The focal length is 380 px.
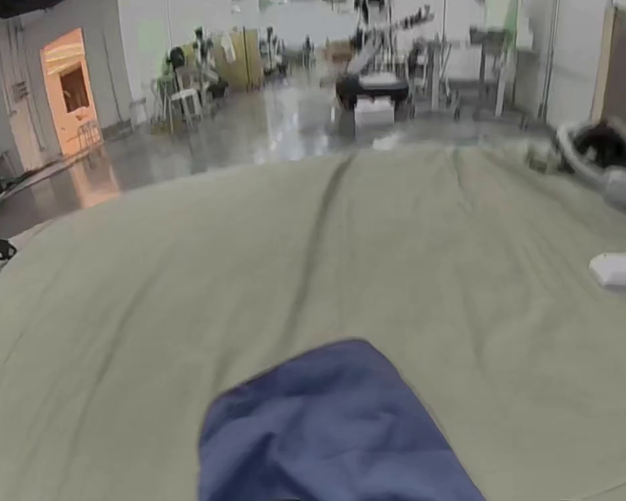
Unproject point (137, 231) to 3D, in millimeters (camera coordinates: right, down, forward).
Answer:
(-306, -46, 636)

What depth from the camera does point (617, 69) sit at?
60.2 cm

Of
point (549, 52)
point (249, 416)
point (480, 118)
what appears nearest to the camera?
point (249, 416)

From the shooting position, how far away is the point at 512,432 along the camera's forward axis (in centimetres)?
20.4

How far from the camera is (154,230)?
62.2 centimetres

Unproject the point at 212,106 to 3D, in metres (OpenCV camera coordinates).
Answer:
(-1.604, -2.199, 5.588)

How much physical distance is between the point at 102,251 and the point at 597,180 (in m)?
0.812

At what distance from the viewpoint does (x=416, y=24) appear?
3.313 m

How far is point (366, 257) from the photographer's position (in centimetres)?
41.8

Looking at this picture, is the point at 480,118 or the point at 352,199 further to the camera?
the point at 480,118

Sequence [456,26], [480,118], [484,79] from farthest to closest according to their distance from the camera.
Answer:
[456,26] > [484,79] > [480,118]

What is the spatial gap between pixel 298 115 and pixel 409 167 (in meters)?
3.641

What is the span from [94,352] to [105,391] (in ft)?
0.242

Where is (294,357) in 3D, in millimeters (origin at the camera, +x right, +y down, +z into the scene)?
(-16, 82, 288)

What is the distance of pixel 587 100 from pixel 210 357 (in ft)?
8.818

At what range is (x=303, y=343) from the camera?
0.318m

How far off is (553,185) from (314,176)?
407 millimetres

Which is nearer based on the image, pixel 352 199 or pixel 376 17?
pixel 352 199

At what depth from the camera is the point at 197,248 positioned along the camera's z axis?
0.519 m

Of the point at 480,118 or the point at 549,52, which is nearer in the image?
the point at 549,52

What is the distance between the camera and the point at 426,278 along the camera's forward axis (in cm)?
36.6

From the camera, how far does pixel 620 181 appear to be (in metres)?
0.434

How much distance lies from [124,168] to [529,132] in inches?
156.85
